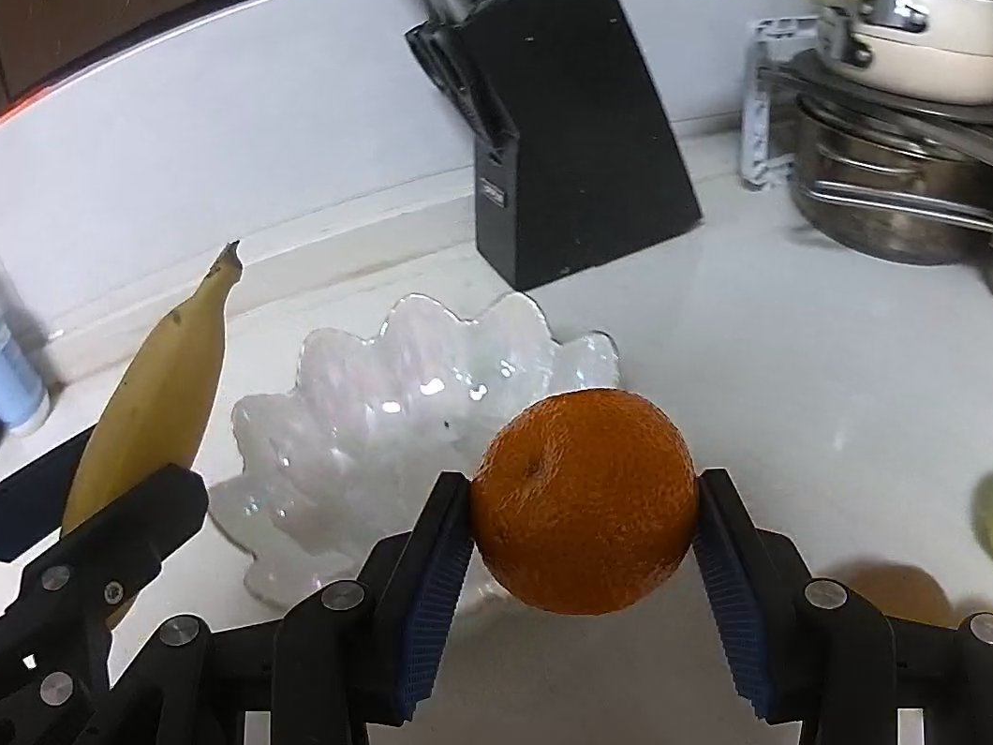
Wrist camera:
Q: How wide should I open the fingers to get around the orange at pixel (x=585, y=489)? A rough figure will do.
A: roughly 4 centimetres
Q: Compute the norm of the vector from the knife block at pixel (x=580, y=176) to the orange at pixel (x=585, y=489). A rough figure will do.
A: Approximately 32 centimetres.
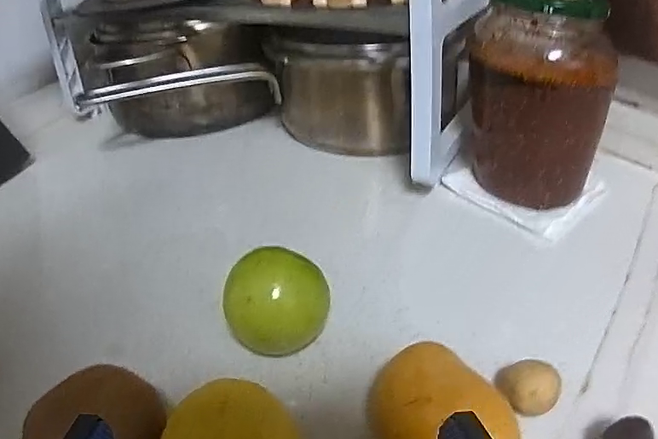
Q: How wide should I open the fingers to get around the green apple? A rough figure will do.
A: roughly 5 centimetres
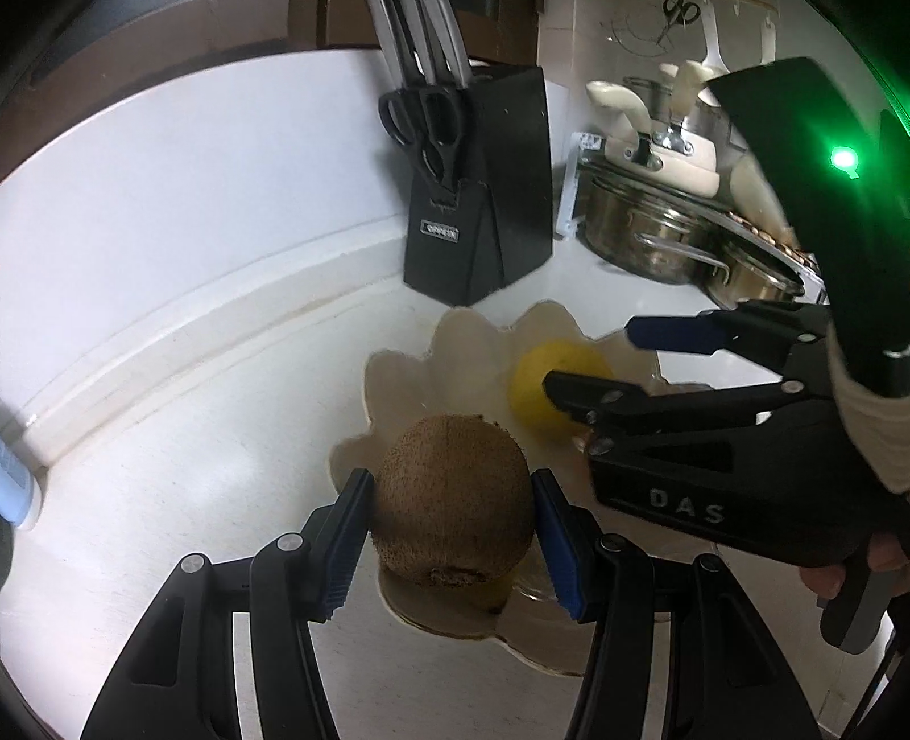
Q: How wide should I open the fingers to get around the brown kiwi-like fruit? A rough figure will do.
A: roughly 5 centimetres
